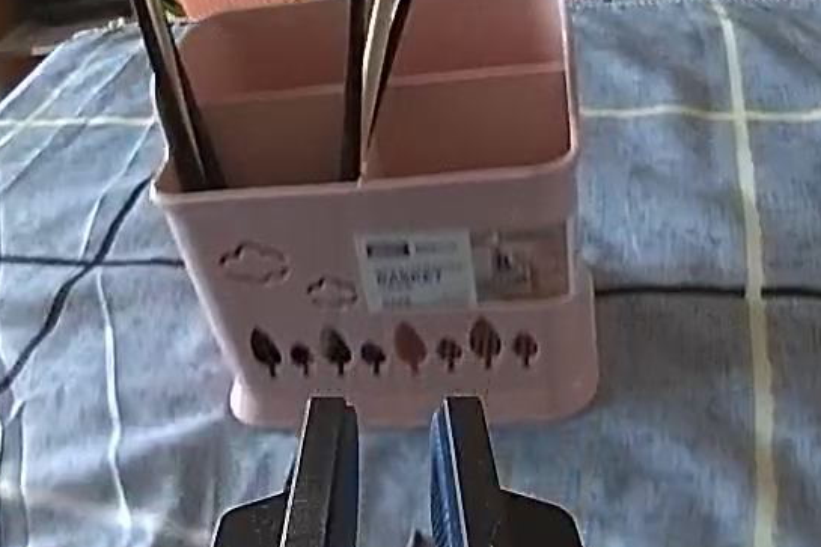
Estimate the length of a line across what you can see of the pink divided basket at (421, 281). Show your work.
Actual size ≈ 13.8 cm
Opposite edges: (170, 226), (574, 190)
Size in pixels = √((574 - 170)² + (226 - 190)²) = 406 px
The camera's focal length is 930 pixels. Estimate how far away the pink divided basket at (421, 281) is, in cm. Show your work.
Distance = focal length × actual size / size in pixels = 930 × 13.8 / 406 = 31.6 cm
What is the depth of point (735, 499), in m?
0.287
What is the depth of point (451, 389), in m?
0.345
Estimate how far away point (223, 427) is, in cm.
36.4
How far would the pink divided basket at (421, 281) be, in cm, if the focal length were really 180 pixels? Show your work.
Distance = focal length × actual size / size in pixels = 180 × 13.8 / 406 = 6.1 cm
